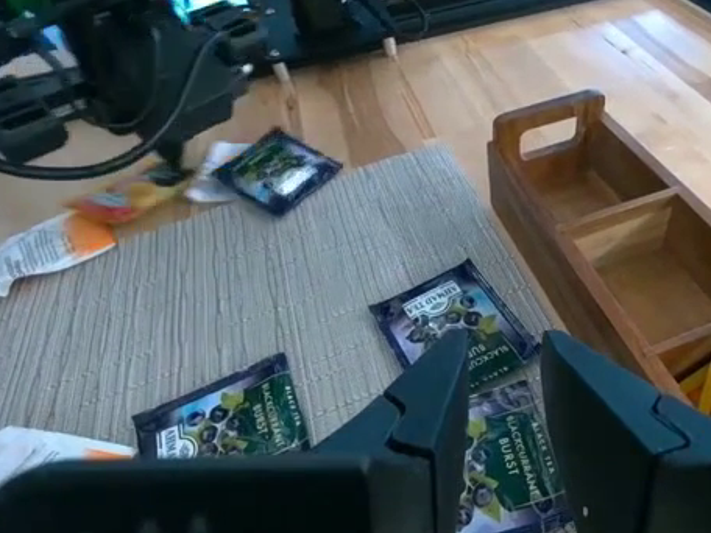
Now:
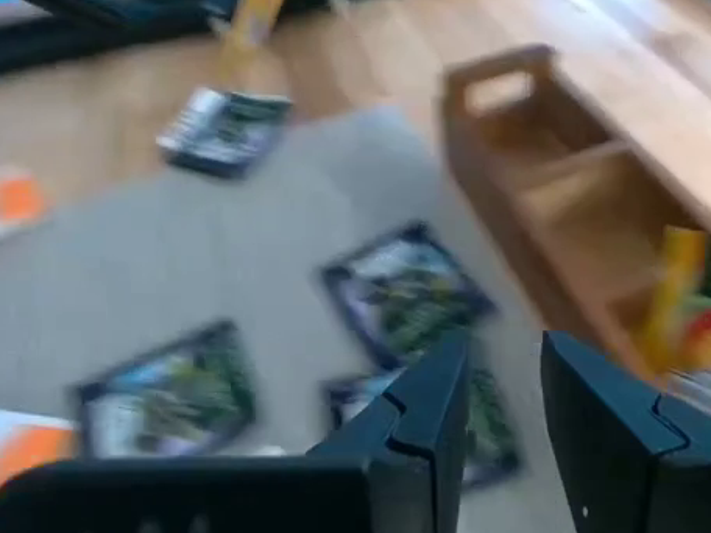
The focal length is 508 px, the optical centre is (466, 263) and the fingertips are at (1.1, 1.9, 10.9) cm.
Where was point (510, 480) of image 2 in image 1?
[561, 530]
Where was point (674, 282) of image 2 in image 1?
out of view
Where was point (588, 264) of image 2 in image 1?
[638, 311]
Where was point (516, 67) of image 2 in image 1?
[566, 112]
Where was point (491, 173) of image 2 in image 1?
[539, 218]
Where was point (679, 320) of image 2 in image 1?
out of view
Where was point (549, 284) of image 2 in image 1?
[599, 331]
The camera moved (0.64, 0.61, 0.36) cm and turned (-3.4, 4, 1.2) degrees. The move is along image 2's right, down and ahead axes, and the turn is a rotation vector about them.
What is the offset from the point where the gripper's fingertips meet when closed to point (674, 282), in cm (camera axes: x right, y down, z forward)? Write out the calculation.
Match in image 1: out of view, so can't triangulate
Estimated depth: about 20.1 cm
Right of the camera = (x - centre x) * depth / focal length = (674 - 466) * 20.1 / 508 = 8.2 cm
Down from the camera = (y - centre y) * depth / focal length = (282 - 263) * 20.1 / 508 = 0.8 cm
From the fingertips = (right, down, depth) - fingertips = (8.2, 0.8, 20.1) - (1.1, 1.9, 10.9) = (7.1, -1.1, 9.2) cm
Between the fingers? no
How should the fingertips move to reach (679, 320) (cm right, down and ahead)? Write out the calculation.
Match in image 1: out of view, so can't triangulate
Estimated depth: about 19.7 cm
Right of the camera = (x - centre x) * depth / focal length = (679 - 466) * 19.7 / 508 = 8.3 cm
Down from the camera = (y - centre y) * depth / focal length = (320 - 263) * 19.7 / 508 = 2.2 cm
From the fingertips = (right, down, depth) - fingertips = (8.3, 2.2, 19.7) - (1.1, 1.9, 10.9) = (7.2, 0.3, 8.8) cm
Between the fingers? no
